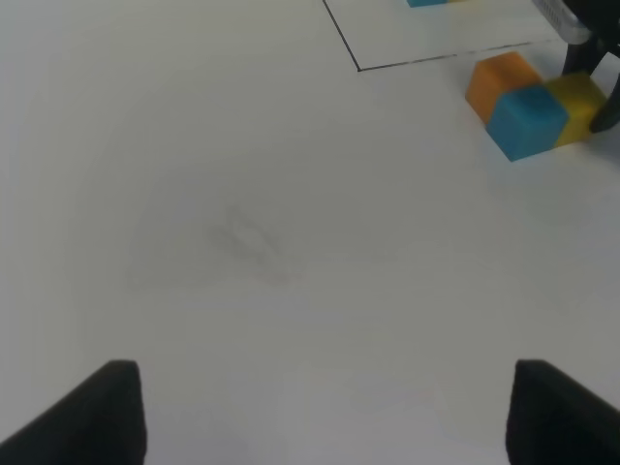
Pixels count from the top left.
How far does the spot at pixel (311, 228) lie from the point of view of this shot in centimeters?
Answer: Depth: 42.2 centimetres.
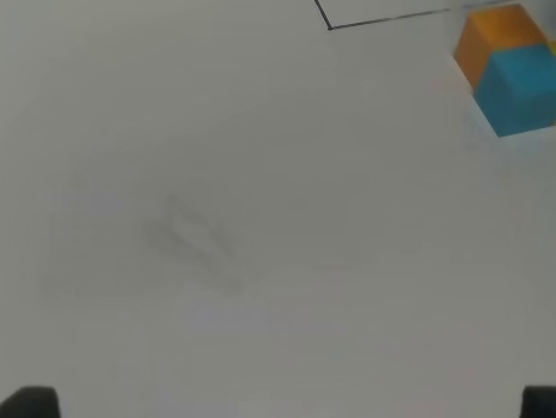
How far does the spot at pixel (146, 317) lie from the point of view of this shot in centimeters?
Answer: Depth: 38.1 centimetres.
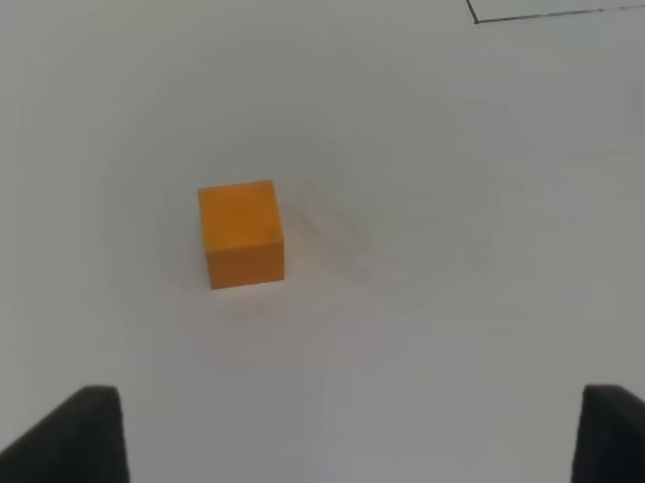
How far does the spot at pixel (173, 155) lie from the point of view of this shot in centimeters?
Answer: Depth: 43.8 centimetres.
